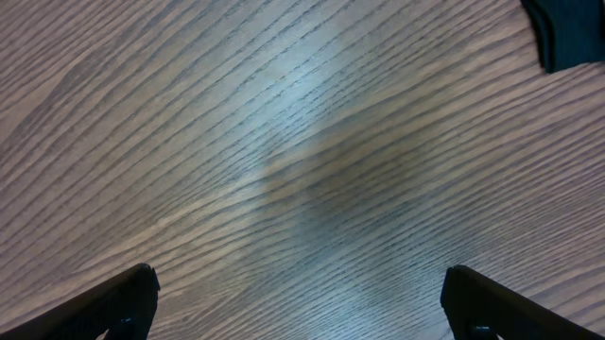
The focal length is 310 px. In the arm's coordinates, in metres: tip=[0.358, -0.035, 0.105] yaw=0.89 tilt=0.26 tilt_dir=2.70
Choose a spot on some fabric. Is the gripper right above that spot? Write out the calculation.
Fabric: pixel (568, 25)
Going straight down, the gripper lands at: (311, 191)
Error right in the picture ≈ 0.144 m
Error up in the picture ≈ 0.102 m
Picture right, in the arm's axes = (cos(yaw), sin(yaw)) = (cos(0.89), sin(0.89)) = (0.629, 0.777)
Picture up, in the arm's axes = (-sin(yaw), cos(yaw)) = (-0.777, 0.629)
Move = error right · picture right + error up · picture up = 0.144 · (0.629, 0.777) + 0.102 · (-0.777, 0.629) = (0.011, 0.176) m
Target = tip + move = (0.358, -0.035) + (0.011, 0.176) = (0.369, 0.141) m
Distance to move = √(0.011² + 0.176²) = 0.176 m
Lined up (within 0.02 m)? 0.176 ≥ 0.02, so no
